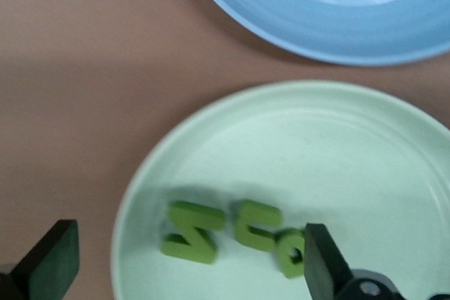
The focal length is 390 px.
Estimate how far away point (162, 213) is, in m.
0.209
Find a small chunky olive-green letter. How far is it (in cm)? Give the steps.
Position in the image: (195, 245)
Edge pixels: (186, 259), (198, 205)
Apparent size = √((198 − 186)² + (259 − 205)²) = 55 px
True size ≈ 3.1 cm
Depth = focal length × true size / apparent size = 390 × 3.1 / 55 = 22.0 cm
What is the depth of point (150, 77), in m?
0.212
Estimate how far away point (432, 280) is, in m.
0.206
